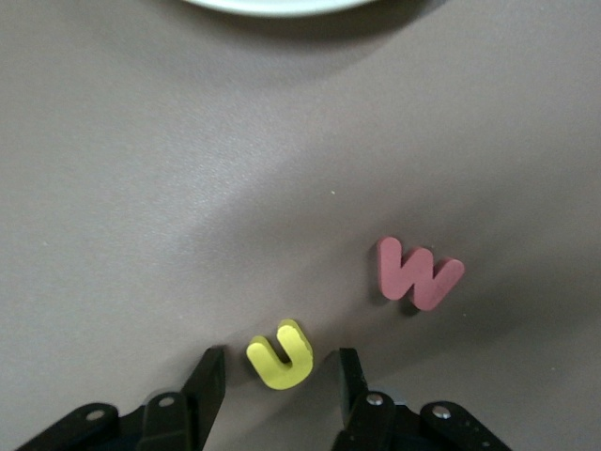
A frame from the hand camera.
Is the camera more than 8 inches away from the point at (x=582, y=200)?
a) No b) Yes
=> a
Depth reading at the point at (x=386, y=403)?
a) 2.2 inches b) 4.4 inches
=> b
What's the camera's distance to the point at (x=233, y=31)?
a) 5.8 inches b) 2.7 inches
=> a
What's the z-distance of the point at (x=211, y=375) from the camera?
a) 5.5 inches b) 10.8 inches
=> a
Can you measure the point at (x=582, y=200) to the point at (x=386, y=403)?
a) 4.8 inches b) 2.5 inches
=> a
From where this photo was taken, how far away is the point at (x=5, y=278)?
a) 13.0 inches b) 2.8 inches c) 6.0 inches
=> c
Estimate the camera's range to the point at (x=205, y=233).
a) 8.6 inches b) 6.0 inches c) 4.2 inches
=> b
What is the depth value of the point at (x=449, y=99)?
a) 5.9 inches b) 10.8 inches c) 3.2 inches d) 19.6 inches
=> a
